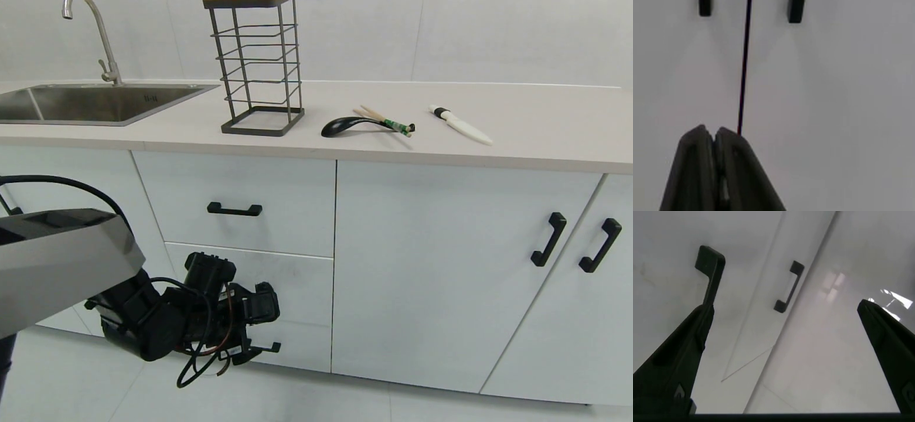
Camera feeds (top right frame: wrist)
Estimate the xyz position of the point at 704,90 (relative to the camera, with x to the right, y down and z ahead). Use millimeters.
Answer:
(-69, -15, 419)

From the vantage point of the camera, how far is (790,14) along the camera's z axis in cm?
35.7

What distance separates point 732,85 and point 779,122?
6.4 cm

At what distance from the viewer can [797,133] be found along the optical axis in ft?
1.478

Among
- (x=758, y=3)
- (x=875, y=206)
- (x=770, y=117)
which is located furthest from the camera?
(x=875, y=206)

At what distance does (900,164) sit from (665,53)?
27.0cm

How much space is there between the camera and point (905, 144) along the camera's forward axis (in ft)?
1.518

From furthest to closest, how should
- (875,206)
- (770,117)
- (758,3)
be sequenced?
1. (875,206)
2. (770,117)
3. (758,3)

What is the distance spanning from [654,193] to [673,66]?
18.0 cm

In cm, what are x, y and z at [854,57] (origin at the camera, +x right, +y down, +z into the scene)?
(6.9, -4.2, 40.6)

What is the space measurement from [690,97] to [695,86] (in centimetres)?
1.4

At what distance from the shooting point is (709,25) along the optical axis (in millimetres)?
383

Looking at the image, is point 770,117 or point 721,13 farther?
point 770,117

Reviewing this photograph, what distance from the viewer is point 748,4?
14.71 inches

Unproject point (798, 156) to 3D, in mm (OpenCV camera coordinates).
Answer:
(25, 56, 468)

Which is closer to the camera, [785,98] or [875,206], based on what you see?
[785,98]

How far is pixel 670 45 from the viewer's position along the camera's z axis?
0.393 m

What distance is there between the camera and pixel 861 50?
0.403m

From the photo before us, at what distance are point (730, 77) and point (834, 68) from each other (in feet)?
0.314

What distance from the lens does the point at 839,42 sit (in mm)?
398

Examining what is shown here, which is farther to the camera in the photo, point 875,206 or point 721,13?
point 875,206

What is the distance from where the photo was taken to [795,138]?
0.455 m
